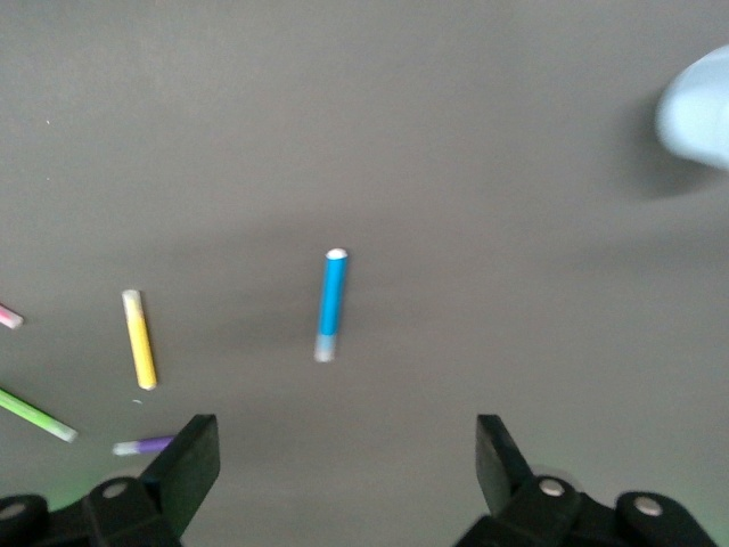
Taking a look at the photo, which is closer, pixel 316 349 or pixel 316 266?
pixel 316 266

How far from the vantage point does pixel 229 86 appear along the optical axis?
384mm

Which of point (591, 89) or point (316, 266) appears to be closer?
point (591, 89)

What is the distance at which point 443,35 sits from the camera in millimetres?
351

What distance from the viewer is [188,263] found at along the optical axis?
0.46 metres

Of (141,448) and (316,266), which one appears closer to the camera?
(316,266)

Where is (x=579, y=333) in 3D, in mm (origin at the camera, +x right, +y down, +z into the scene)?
(216, 59, 448)

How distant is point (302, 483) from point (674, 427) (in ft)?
1.48

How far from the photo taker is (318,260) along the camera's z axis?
444mm

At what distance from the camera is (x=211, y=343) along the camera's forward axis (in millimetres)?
501

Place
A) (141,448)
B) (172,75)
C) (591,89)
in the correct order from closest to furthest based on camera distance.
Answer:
(591,89) → (172,75) → (141,448)

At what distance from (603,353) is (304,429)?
1.148 feet

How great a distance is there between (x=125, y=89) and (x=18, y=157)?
14.0 cm

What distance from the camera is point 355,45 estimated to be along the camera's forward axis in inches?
14.18

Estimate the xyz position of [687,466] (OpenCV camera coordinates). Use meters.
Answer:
(0.369, 0.221, 0.504)

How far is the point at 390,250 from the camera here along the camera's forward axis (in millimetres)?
432

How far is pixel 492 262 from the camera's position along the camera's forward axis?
0.43 metres

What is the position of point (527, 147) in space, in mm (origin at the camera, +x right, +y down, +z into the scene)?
(139, -110, 380)

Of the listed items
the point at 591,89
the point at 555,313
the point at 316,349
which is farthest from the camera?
the point at 316,349

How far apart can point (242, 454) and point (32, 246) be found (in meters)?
0.34

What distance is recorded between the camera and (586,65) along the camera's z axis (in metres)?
0.35

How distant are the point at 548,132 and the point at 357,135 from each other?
0.16 meters

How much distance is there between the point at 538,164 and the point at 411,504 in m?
0.45
